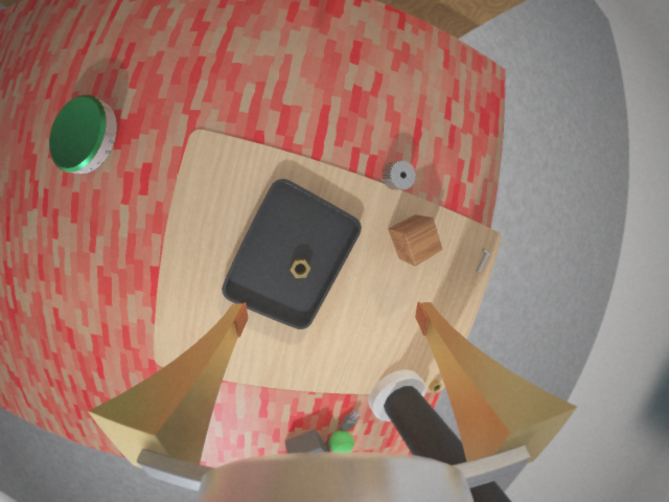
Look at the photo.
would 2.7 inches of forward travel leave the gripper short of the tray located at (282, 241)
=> Yes
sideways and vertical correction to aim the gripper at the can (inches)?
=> It needs 9.9 inches left and 5.1 inches up.
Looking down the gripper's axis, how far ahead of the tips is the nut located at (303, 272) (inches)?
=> 5.7 inches.
